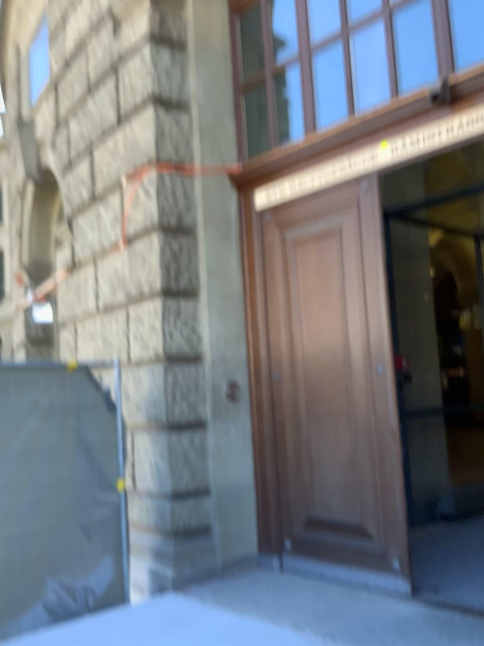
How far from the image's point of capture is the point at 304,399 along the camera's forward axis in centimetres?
496

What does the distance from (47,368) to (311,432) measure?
1966 millimetres

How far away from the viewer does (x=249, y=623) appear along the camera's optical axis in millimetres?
3955

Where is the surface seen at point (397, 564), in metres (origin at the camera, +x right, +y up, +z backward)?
(1.02, -1.58, -4.36)

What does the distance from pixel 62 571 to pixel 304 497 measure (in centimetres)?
184

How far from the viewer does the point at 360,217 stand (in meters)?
4.65

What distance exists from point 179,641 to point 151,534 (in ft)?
4.25

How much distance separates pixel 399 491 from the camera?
444 centimetres

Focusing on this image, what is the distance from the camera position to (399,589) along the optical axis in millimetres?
4322

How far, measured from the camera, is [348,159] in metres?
4.71

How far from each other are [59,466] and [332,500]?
1.97m

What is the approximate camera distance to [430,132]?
4.22 m

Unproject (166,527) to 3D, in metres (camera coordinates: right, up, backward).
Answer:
(-0.56, -1.52, -4.89)

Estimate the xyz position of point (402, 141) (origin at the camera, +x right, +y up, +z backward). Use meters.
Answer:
(1.05, 1.18, -4.36)

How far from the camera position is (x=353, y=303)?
4702mm

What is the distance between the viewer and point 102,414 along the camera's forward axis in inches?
192
